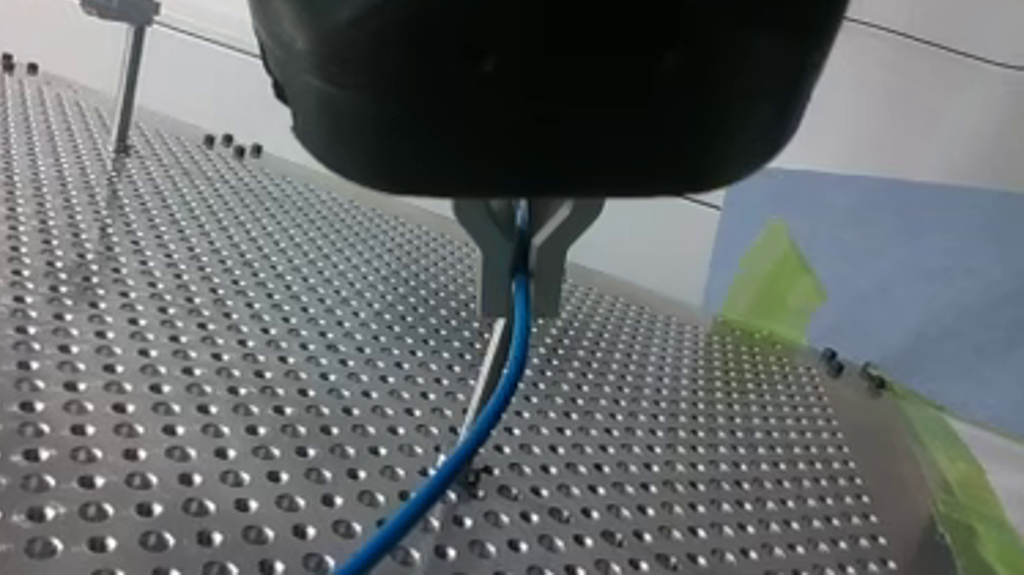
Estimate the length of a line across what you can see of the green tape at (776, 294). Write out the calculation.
Actual size ≈ 6.8 cm
Edge pixels: (741, 266), (825, 299)
Apparent size = √((825 − 741)² + (299 − 266)²) = 90 px
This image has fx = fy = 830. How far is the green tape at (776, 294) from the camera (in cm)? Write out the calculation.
Distance from the camera = focal length × actual size ÷ apparent size = 830 × 6.8 ÷ 90 = 62.7 cm
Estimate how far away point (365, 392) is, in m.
0.353
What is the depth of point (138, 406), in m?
0.291
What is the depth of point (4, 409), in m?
0.266
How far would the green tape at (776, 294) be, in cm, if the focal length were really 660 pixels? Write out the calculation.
Distance from the camera = focal length × actual size ÷ apparent size = 660 × 6.8 ÷ 90 = 49.9 cm
